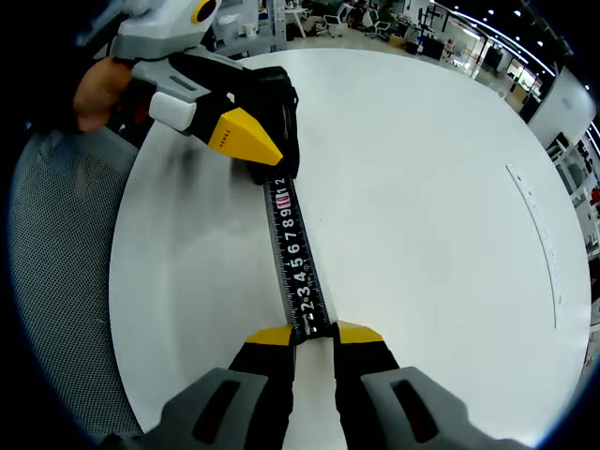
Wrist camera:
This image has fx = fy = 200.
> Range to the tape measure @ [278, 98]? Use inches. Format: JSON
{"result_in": 4.6}
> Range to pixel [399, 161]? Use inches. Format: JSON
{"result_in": 7.2}
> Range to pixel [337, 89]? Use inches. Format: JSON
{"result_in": 9.5}
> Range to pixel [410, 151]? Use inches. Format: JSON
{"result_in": 7.5}
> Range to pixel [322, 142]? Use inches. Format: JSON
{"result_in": 7.6}
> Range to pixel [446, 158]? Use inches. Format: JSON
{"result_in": 7.4}
